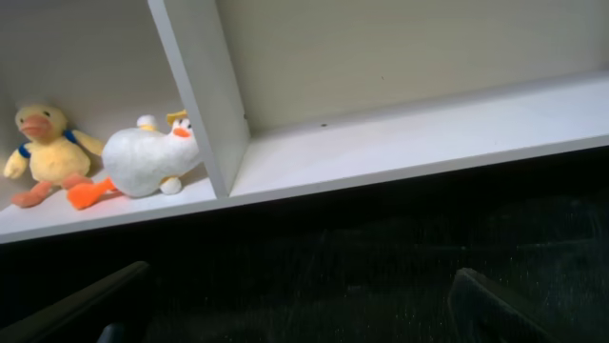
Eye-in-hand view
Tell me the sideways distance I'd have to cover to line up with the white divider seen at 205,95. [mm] left by 99
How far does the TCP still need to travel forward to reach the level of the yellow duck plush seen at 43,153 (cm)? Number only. 28
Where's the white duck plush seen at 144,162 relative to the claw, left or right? left
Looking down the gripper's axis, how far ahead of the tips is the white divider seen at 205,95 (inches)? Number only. 9
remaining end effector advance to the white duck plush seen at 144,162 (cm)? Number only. 21
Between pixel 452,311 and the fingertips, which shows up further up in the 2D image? the fingertips
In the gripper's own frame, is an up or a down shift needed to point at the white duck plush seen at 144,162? down
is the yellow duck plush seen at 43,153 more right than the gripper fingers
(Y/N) N
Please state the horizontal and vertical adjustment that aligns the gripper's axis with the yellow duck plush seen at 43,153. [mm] left by 334, down by 89
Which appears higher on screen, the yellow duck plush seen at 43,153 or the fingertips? the yellow duck plush seen at 43,153
